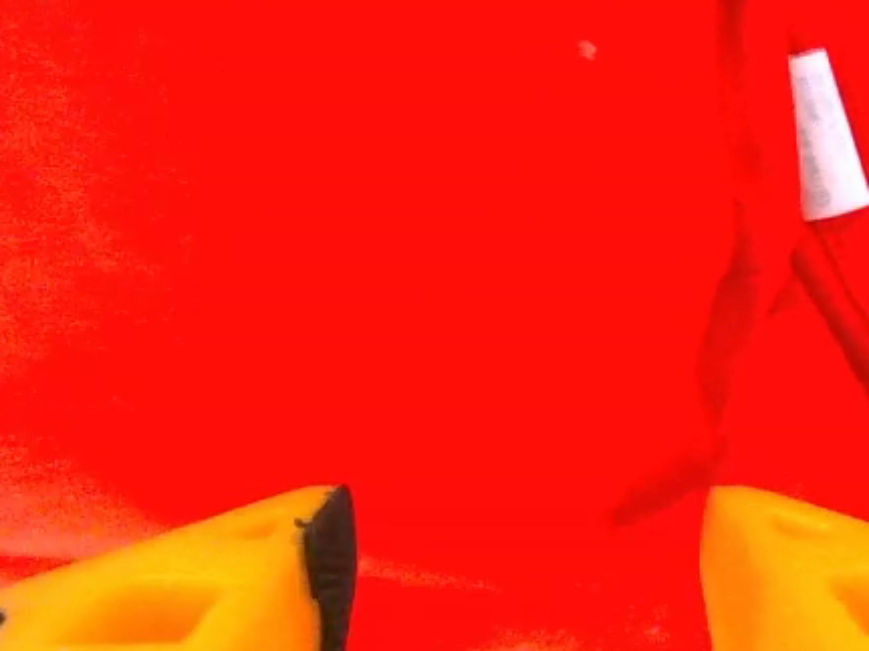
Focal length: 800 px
Query: Please indicate whether the white label is to the right or left of the gripper jaws in the image.
Result: Right
Query: In the wrist camera's frame, what's the left/right, up/down and forward/back translation from the red cloth at (277, 196) to the white label at (833, 188)? (Unit: cm)
Result: Right 9.4cm, then up 0.1cm, then back 1.7cm
